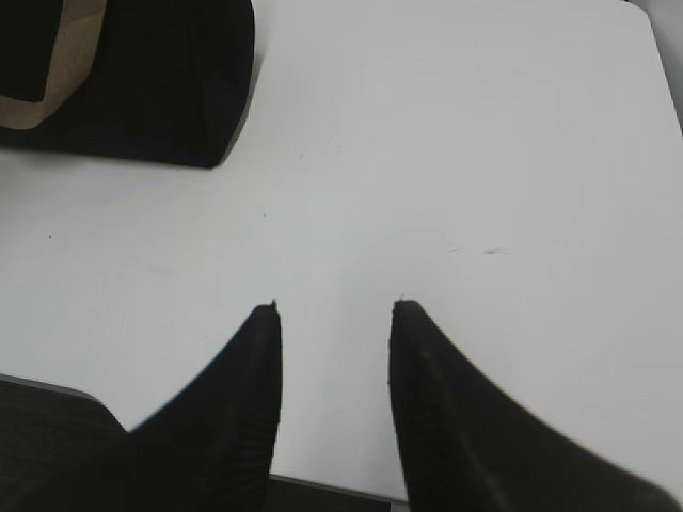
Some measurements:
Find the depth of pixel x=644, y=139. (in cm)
46.6 centimeters

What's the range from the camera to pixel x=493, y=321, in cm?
35.6 centimeters

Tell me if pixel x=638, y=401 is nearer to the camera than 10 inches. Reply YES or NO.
NO

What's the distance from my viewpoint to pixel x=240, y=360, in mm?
91 millimeters

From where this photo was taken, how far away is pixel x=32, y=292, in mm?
347 millimeters

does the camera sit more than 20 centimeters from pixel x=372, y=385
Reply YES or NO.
YES

